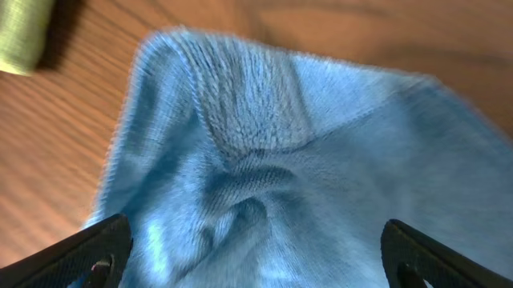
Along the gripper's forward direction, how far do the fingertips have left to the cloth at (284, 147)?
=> 74 millimetres
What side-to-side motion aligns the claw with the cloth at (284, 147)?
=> right by 18 millimetres
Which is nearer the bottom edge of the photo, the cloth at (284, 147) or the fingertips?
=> the fingertips
